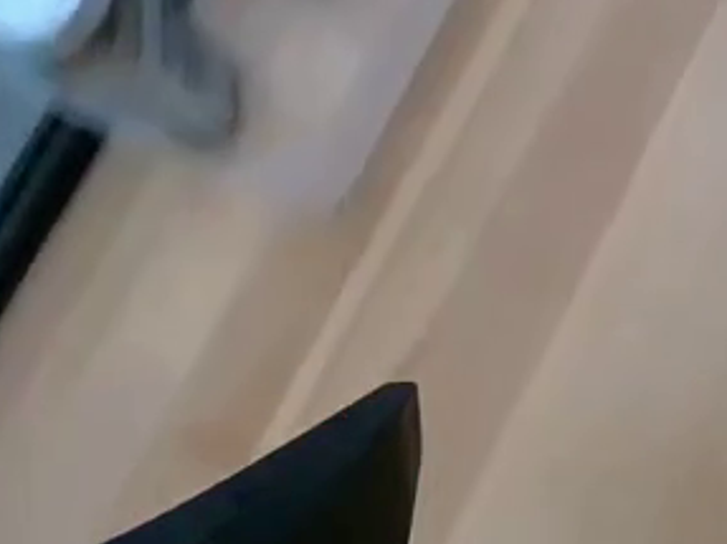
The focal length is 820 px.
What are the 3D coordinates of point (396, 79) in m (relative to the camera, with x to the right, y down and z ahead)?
(0.017, -0.090, 0.391)

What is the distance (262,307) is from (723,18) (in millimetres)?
246

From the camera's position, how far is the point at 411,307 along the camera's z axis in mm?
365

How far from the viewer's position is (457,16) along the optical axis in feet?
1.274

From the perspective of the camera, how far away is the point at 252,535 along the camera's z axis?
0.226 feet

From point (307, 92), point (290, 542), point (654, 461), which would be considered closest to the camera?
point (290, 542)

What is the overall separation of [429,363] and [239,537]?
0.959 ft

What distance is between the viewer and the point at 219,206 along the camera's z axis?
40.6 centimetres

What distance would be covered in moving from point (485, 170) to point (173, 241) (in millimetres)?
150

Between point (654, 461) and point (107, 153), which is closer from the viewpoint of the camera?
point (654, 461)

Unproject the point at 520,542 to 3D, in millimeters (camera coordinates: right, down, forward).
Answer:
(64, 111, 329)

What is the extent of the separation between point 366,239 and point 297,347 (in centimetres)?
5.7

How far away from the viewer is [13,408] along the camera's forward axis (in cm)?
41.7

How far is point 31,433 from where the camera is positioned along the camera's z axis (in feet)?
1.350

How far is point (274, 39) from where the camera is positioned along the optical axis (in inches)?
16.38

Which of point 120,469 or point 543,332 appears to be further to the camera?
point 120,469

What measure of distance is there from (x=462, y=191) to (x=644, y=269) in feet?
0.292

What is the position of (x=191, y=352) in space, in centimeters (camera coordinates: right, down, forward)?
(-7.5, 3.7, 39.5)

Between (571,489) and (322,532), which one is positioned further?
(571,489)

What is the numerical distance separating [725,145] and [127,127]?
257 millimetres

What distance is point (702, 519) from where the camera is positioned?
0.307 meters

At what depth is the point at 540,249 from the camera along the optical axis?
0.352 meters

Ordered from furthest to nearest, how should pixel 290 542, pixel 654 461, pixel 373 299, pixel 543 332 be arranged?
pixel 373 299 → pixel 543 332 → pixel 654 461 → pixel 290 542
